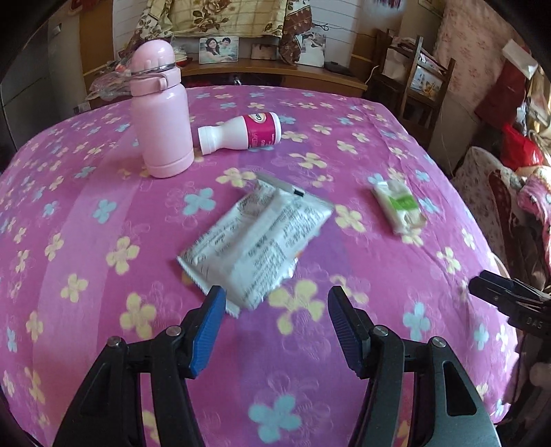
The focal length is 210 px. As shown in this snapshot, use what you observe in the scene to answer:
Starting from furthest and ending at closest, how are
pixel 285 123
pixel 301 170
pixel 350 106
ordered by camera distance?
pixel 350 106, pixel 285 123, pixel 301 170

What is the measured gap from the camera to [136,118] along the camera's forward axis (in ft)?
0.529

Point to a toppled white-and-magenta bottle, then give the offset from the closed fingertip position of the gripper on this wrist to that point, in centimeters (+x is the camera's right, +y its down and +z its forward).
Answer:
(240, 133), offset (-4.3, -16.5, 11.4)

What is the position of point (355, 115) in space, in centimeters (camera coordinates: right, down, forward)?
(20.2, -30.2, 43.8)

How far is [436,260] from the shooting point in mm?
203

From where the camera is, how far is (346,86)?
1.023 metres

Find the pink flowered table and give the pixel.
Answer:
(102, 261)

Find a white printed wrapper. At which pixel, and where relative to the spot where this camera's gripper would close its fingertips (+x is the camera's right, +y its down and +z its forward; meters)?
(254, 237), offset (-0.015, -0.034, 0.033)

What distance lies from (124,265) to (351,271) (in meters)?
0.212

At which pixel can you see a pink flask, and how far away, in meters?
(161,112), 0.165 meters

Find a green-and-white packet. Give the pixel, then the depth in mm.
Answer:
(399, 206), 224 mm

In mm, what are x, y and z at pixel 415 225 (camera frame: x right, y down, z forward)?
(166, -13, 211)

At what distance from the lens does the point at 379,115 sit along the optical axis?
480mm

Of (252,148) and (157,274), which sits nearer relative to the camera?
(157,274)

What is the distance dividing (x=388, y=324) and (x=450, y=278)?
0.124 meters

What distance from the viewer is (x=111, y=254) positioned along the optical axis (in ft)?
0.538

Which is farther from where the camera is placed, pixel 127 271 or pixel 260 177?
pixel 260 177

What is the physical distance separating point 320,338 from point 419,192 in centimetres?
28.0

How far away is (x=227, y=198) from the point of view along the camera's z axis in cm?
22.0

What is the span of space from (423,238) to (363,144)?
211 mm

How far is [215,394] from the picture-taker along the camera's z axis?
0.114 metres

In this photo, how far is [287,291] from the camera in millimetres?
168
